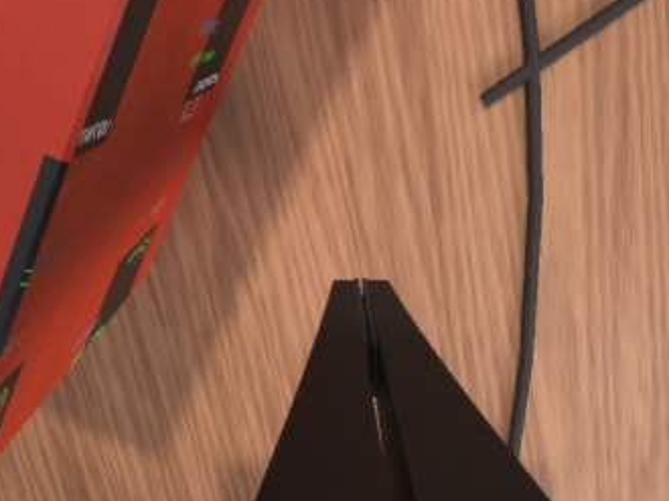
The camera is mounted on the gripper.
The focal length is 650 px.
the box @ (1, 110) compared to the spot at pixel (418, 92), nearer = box @ (1, 110)
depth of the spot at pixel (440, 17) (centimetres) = 15.5
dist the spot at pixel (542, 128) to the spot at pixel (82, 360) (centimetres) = 14.4
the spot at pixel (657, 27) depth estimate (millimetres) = 154
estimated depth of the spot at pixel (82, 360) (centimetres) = 19.1
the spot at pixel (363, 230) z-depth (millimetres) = 174
